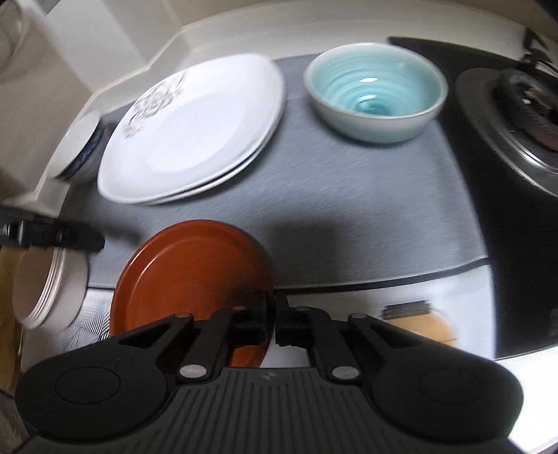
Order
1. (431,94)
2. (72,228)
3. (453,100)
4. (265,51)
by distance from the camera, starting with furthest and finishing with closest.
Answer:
1. (265,51)
2. (453,100)
3. (431,94)
4. (72,228)

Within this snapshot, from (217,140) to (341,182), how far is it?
0.13m

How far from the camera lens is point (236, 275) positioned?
6.63 inches

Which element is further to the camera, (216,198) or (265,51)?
(265,51)

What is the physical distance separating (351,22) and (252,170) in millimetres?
337

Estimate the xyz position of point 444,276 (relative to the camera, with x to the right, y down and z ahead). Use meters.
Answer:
(0.119, 0.028, 0.146)

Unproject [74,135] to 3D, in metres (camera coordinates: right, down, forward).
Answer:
(-0.292, -0.147, 0.287)

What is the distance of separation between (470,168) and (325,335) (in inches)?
7.87

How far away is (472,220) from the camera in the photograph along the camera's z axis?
0.498 ft

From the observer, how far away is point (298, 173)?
0.695 feet

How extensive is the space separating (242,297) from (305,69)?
10.48 inches

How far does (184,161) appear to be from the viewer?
0.25m

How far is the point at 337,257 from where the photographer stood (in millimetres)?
177

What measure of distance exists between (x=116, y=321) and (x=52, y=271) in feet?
0.34

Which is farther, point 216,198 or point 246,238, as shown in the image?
point 216,198

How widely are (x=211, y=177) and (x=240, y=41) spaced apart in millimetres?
334

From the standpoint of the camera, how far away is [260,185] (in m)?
0.22

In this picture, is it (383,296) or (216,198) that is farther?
(216,198)

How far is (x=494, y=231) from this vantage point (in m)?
0.14

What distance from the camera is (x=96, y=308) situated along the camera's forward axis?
0.699 ft

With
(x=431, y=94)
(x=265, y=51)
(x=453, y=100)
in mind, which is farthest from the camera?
(x=265, y=51)

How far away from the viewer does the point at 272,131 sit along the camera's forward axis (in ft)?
0.67

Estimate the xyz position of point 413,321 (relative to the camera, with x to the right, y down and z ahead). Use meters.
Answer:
(0.093, 0.056, 0.143)
